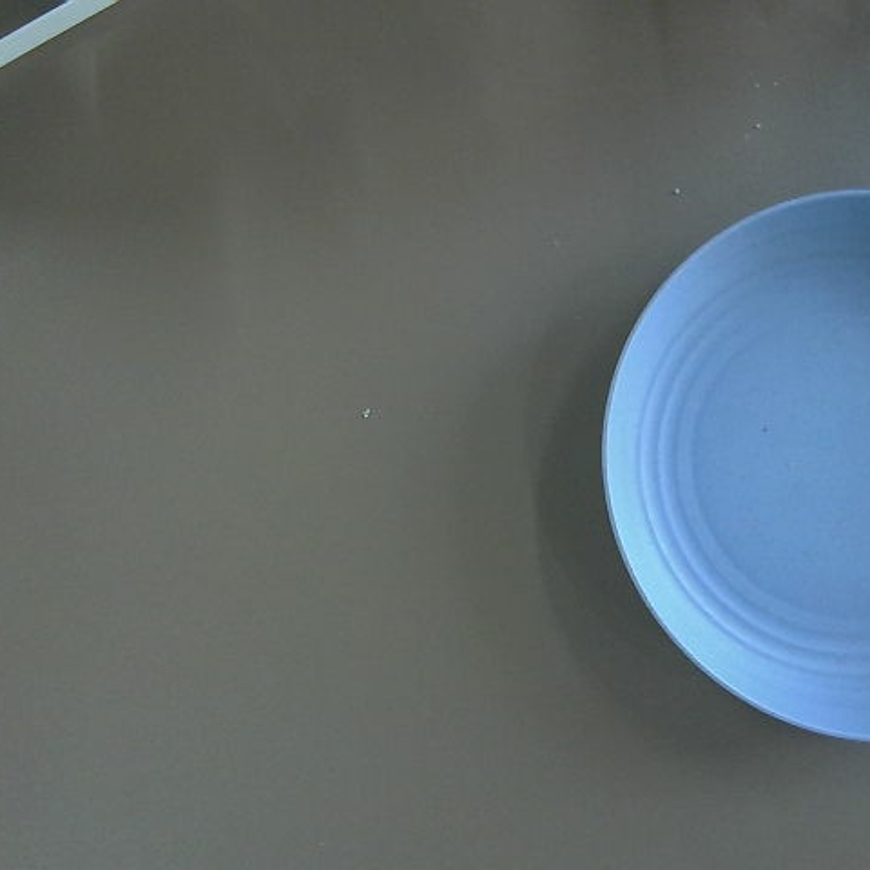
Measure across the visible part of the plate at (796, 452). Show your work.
Actual size ≈ 21.4 cm
Edges: (796, 200), (796, 724)
Size in the image = 724 − 200 = 524 px
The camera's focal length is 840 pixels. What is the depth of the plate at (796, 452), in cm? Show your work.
Distance from the camera = focal length × actual size ÷ size in the image = 840 × 21.4 ÷ 524 = 34.3 cm
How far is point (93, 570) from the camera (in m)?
0.366
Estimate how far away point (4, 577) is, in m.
0.366
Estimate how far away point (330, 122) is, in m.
0.385
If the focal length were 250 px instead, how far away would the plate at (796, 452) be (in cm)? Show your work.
Distance from the camera = focal length × actual size ÷ size in the image = 250 × 21.4 ÷ 524 = 10.2 cm
